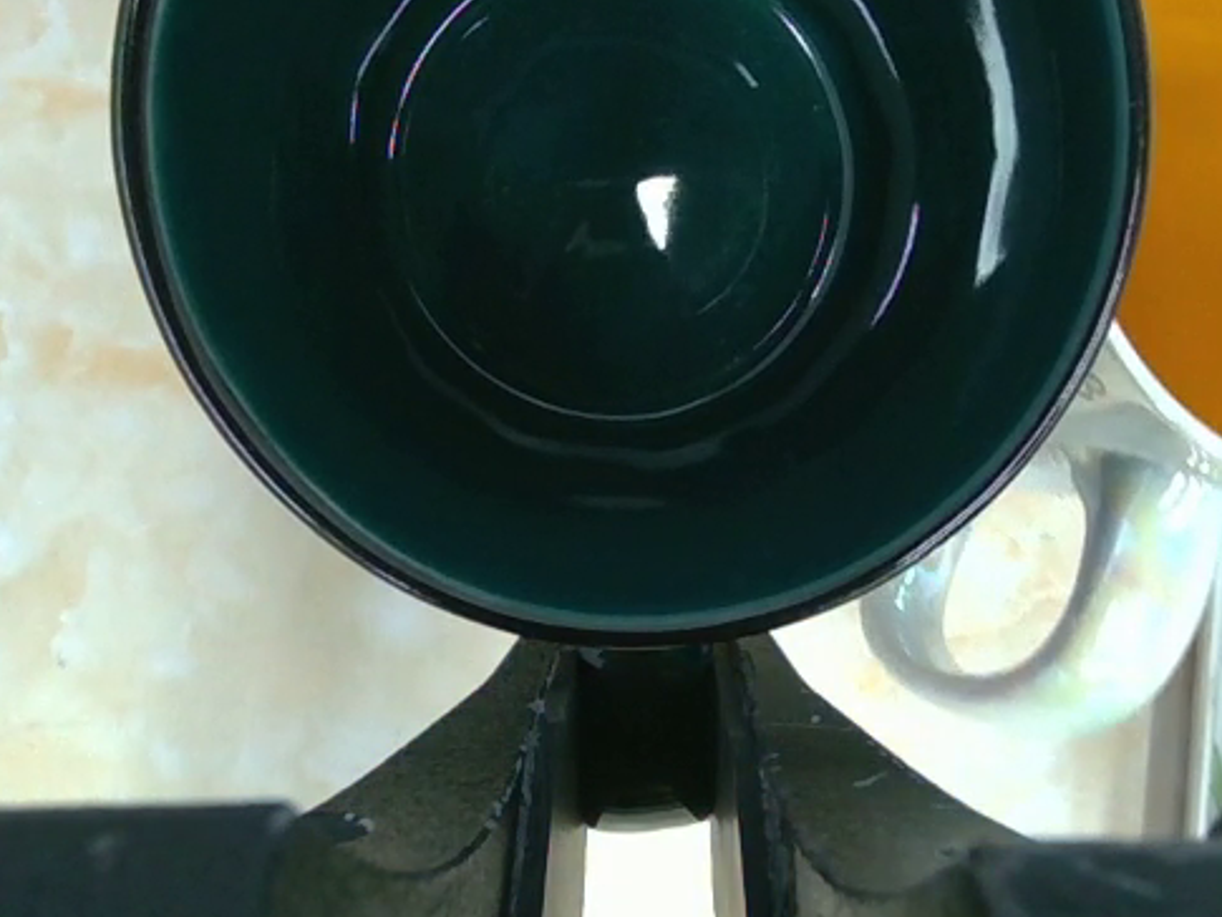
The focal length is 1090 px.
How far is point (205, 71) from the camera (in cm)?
9.7
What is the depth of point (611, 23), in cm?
12.3
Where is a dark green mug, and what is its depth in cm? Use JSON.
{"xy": [628, 165], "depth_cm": 12.6}
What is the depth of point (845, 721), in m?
0.099
